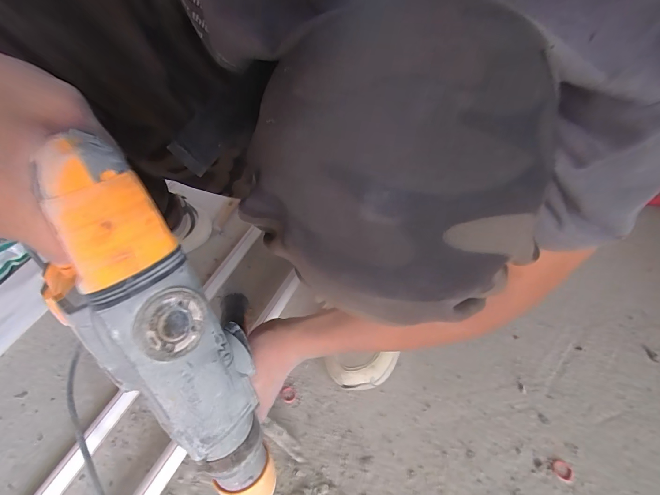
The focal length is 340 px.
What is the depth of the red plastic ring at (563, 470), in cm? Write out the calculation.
Edges: (553, 459), (572, 481)
True size: about 3.4 cm
Size in pixels = sqrt((572 - 553)^2 + (481 - 459)^2) = 29 px
Depth = focal length * true size / size in pixels = 340 * 3.4 / 29 = 39.9 cm
